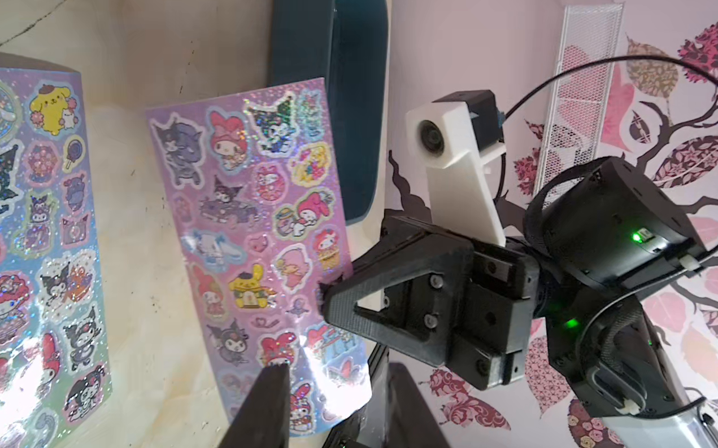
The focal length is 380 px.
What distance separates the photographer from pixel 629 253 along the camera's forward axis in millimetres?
240

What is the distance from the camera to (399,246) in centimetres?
22.2

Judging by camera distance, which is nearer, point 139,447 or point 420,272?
point 420,272

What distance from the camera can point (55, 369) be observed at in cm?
18.5

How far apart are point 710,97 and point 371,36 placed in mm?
563

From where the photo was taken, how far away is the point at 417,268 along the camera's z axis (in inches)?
8.14

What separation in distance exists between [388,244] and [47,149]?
0.178 m

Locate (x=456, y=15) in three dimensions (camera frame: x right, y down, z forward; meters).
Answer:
(0.181, -0.368, 0.686)

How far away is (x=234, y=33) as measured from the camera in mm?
270

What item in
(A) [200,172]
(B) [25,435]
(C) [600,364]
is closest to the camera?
(A) [200,172]

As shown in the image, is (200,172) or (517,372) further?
(517,372)

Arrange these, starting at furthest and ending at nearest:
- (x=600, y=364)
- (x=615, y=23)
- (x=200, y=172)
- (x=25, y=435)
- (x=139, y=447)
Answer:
1. (x=615, y=23)
2. (x=600, y=364)
3. (x=139, y=447)
4. (x=25, y=435)
5. (x=200, y=172)

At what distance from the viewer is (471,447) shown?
915 mm

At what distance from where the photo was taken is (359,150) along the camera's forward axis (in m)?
0.441

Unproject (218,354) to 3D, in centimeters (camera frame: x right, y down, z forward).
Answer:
(-7.0, 5.9, 19.2)

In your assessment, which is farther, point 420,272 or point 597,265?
point 597,265

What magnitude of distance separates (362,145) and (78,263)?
1.020ft

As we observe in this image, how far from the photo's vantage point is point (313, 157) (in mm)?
170

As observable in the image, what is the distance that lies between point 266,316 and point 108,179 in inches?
4.44

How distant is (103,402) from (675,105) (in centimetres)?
81.6

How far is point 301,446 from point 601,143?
64.5 centimetres

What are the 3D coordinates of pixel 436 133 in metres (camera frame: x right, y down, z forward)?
(0.042, -0.048, 0.211)

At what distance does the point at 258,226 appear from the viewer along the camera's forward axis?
0.163m
